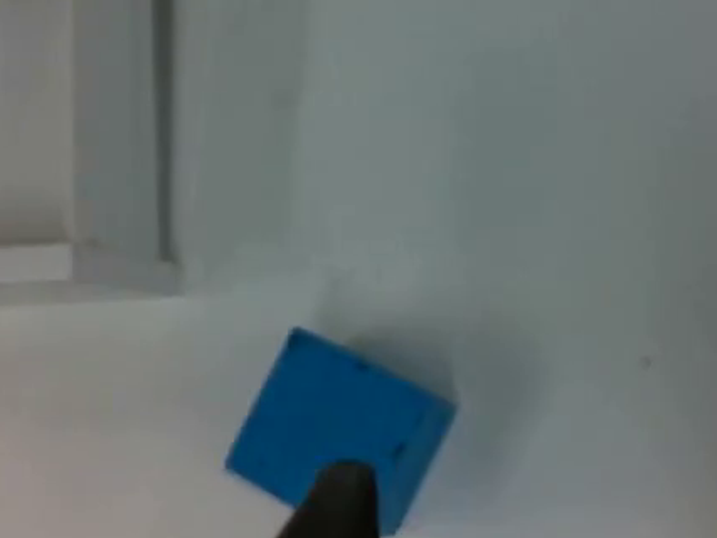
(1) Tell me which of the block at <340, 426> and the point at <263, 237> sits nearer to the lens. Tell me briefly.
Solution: That would be the block at <340, 426>.
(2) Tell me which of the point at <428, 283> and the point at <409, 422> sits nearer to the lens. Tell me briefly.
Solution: That would be the point at <409, 422>.
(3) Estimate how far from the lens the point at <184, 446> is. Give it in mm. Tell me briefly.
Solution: Depth: 377 mm.
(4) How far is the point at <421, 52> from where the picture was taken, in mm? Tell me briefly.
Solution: Around 385 mm.
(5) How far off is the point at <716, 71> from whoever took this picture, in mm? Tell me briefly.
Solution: 351 mm, roughly.
